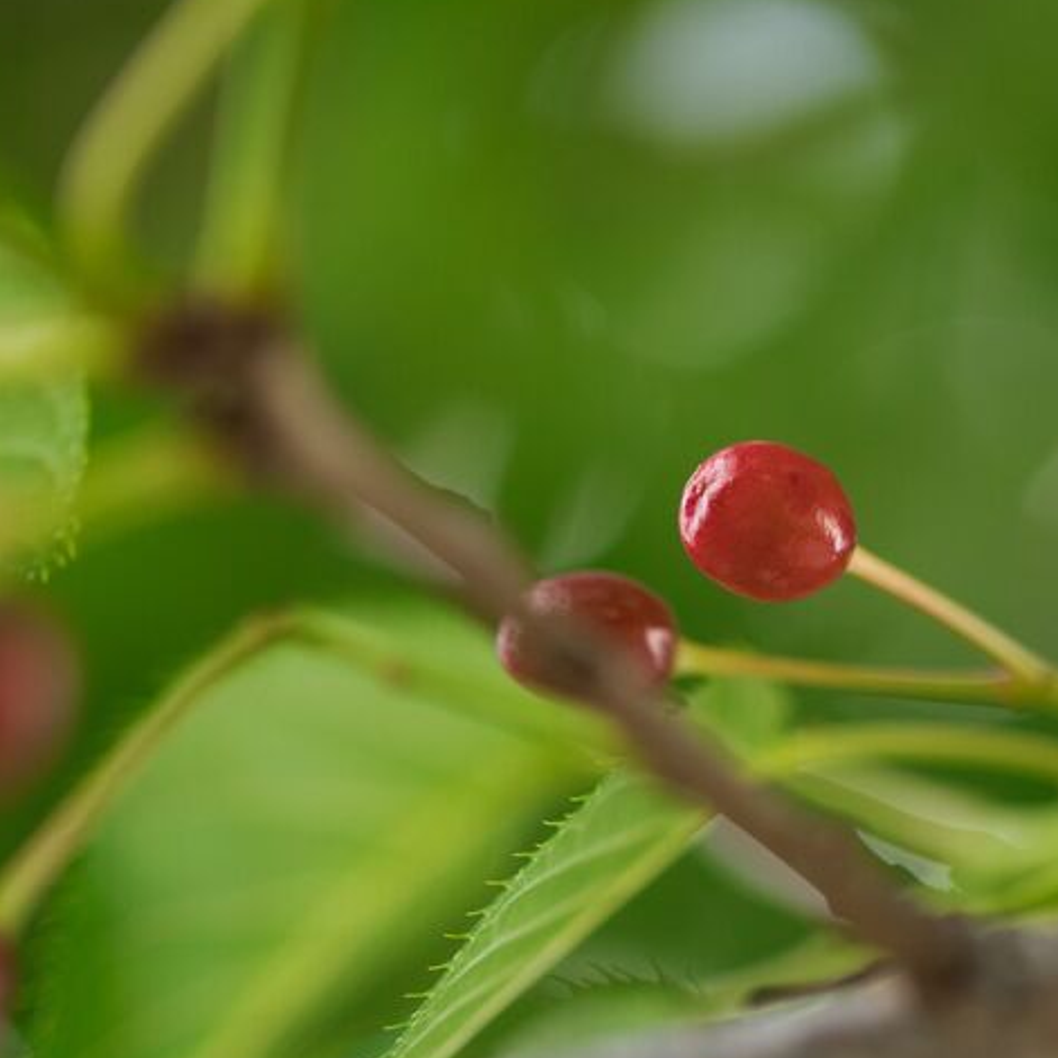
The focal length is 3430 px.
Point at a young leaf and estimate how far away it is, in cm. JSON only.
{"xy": [266, 890], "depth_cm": 22.7}
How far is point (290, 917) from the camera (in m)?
0.23
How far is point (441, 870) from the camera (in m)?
0.23
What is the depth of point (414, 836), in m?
0.23
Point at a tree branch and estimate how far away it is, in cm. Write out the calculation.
Pixel: (497, 580)
Edge pixels: (167, 320), (960, 976)
Size in pixels = sqrt((960 - 167)**2 + (976 - 320)**2) = 1029 px
Real size ~ 4.5 cm
Depth = focal length * real size / size in pixels = 3430 * 4.5 / 1029 = 15.0 cm
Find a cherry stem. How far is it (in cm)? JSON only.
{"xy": [996, 692], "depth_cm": 17.5}
